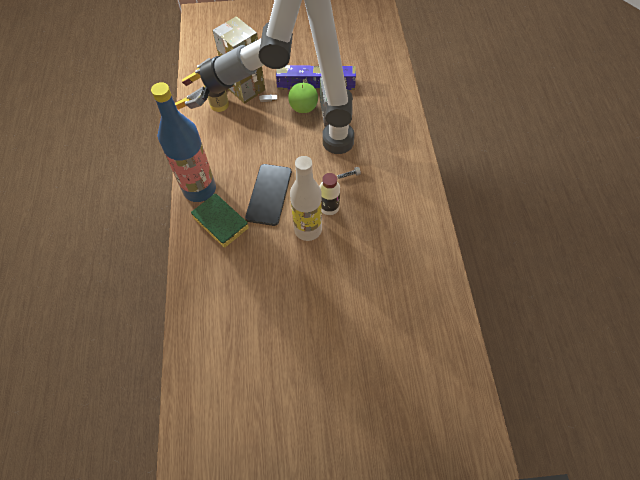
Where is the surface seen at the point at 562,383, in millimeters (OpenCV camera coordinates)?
(841, 498, 1732)

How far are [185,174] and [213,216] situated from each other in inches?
4.17

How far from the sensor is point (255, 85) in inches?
48.26

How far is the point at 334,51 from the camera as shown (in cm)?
92.9

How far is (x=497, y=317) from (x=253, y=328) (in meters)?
1.187

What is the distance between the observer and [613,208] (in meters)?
2.067

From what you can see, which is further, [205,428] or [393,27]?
[393,27]

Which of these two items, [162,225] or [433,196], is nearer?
[433,196]

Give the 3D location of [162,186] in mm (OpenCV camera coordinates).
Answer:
(-677, -230, 2147)

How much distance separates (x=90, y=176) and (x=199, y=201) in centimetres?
131.2

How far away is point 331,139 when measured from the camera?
44.97 inches

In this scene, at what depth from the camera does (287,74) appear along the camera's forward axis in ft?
4.029

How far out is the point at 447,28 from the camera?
260.0 cm

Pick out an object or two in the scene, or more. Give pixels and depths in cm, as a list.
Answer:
- bottle (330, 194): 101.9 cm

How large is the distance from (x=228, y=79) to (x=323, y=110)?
0.915 feet

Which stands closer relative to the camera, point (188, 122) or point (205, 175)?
point (188, 122)

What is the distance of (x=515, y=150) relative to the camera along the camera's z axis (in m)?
2.216

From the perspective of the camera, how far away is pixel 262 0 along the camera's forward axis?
1.432 m
